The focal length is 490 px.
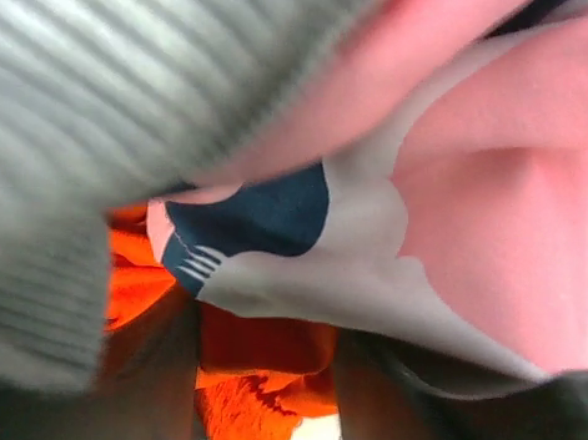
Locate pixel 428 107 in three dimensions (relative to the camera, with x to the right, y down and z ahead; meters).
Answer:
(0.022, -0.018, 0.080)

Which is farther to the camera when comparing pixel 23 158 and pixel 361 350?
pixel 361 350

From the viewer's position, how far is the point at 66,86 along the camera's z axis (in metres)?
0.054

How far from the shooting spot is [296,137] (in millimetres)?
75

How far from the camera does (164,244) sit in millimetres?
99

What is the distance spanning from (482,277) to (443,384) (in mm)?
19

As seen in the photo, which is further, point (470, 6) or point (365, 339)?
point (365, 339)

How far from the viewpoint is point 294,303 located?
0.310ft

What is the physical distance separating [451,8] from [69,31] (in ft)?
0.164

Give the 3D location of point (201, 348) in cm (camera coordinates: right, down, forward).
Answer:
(-2.5, 3.5, 13.2)

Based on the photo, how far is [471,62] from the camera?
0.253ft

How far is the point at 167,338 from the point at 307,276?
0.031m

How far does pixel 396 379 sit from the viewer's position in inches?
2.89

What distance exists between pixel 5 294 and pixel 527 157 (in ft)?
0.259

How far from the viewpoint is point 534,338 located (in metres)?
0.079

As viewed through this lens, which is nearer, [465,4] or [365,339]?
[465,4]

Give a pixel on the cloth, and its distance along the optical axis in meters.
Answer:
(261, 390), 0.155 meters

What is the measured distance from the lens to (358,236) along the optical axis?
86 millimetres

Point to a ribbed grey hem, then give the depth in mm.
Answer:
(25, 115), 53 mm
